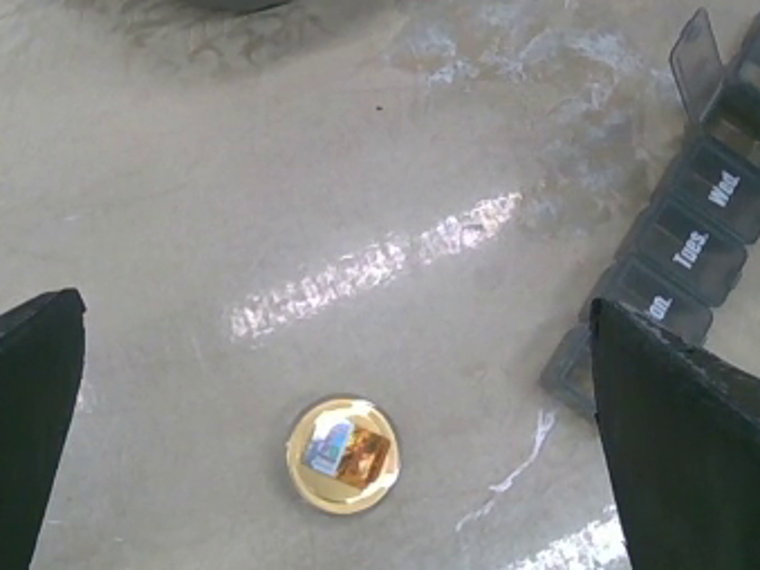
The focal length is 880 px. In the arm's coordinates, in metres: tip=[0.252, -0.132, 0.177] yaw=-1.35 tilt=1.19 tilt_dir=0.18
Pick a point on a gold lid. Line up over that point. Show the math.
Gold lid: at (346, 465)
Where the gripper would land: (300, 405)
Offset right in the image ≈ 0.015 m
Offset up in the image ≈ -0.020 m
Image right, in the arm's axes = (cos(yaw), sin(yaw)) = (cos(-1.35), sin(-1.35)) = (0.219, -0.976)
Image up, in the arm's axes = (-sin(yaw), cos(yaw)) = (0.976, 0.219)
Move = offset right × image right + offset up × image up = 0.015 × (0.219, -0.976) + (-0.020) × (0.976, 0.219) = (-0.016, -0.019) m
New position = tip + move = (0.252, -0.132) + (-0.016, -0.019) = (0.236, -0.151) m
Length of the move = √((-0.016)² + (-0.019)²) = 0.025 m
Lined up to begin with (within 0.02 m)? 0.025 ≥ 0.02, so no
